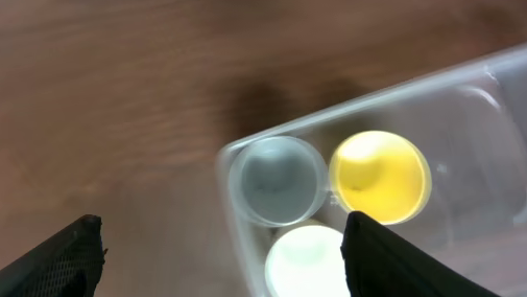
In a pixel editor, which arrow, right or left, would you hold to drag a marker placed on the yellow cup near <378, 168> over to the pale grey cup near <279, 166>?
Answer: left
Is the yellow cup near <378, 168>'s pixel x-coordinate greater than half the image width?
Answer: yes
